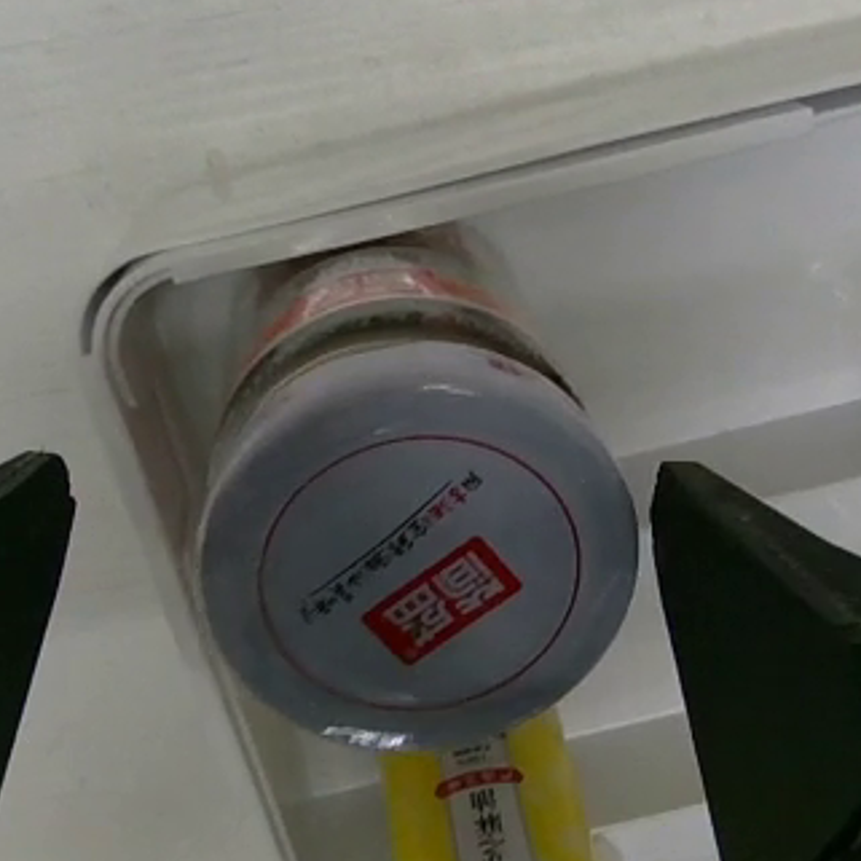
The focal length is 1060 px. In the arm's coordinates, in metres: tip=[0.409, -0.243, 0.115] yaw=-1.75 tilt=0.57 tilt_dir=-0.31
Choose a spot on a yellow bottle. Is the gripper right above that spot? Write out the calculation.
Yellow bottle: pixel (481, 851)
Where the gripper would land: (354, 482)
Gap right in the image: about 0.024 m
Gap up in the image: about -0.086 m
Image right, in the arm's axes = (cos(yaw), sin(yaw)) = (cos(-1.75), sin(-1.75)) = (-0.178, -0.984)
Image up, in the arm's axes = (-sin(yaw), cos(yaw)) = (0.984, -0.178)
Move = gap right * image right + gap up * image up = 0.024 * (-0.178, -0.984) + (-0.086) * (0.984, -0.178) = (-0.089, -0.008) m
Goal = tip + move = (0.409, -0.243) + (-0.089, -0.008) = (0.320, -0.251) m
Length of the move = sqrt((-0.089)^2 + (-0.008)^2) = 0.089 m
Lined up (within 0.02 m)? 0.089 >= 0.02, so no
